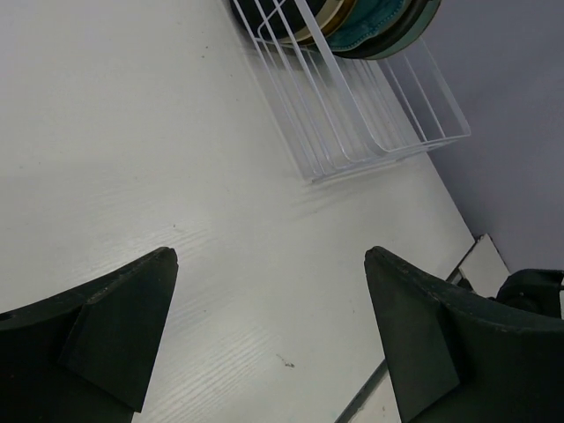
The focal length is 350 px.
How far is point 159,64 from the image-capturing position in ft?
1.15

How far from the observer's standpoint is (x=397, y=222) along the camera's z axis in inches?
20.74

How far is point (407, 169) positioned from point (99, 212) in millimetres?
515

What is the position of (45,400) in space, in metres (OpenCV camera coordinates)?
(-0.050, 0.038, 0.071)

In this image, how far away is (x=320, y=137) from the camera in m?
0.48

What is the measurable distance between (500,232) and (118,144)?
728 millimetres

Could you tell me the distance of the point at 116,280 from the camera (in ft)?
0.34

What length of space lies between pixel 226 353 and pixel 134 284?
0.638 ft

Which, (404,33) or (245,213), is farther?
(404,33)

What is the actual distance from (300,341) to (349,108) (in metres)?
0.23

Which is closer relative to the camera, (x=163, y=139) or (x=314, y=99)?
(x=163, y=139)

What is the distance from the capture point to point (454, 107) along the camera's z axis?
55.0 centimetres

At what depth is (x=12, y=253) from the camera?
0.713 ft

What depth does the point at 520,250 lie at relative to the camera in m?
0.69

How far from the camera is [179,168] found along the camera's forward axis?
12.53 inches

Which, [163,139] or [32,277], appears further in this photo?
[163,139]

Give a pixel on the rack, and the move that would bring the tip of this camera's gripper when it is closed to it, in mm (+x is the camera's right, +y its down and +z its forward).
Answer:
[352,115], offset (73, -116, 189)

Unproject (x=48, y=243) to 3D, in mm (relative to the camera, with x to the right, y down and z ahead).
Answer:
(-160, 18, 231)
